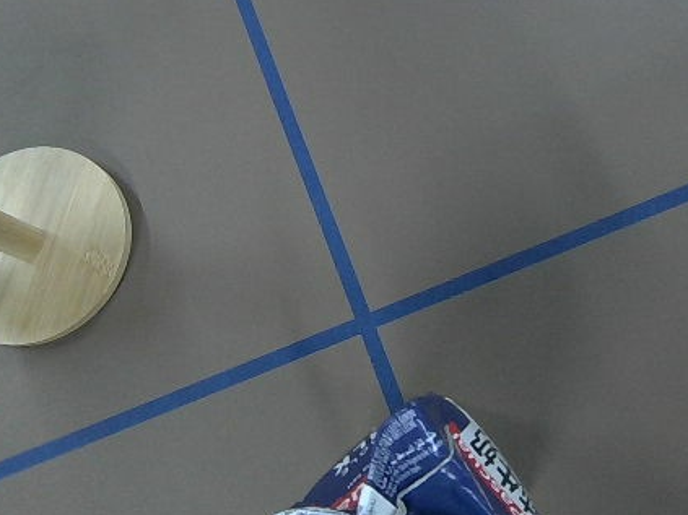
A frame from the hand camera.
**Give me the range from the camera to point (257, 476).**
I'd estimate 44.4 cm.

**Distance from camera to point (220, 276): does it exceed 30 cm? True or false?**
True.

**How far back from the lens is point (475, 390)?**
Somewhere near 43.4 cm.

**So how far away from us is point (8, 441) in this picture?**
Somewhere near 47.2 cm.

**Depth reading at point (368, 398)?**
It's 44.3 cm away.

**I'm checking: point (617, 18) further than 70 cm from the camera? True or false?**
False.

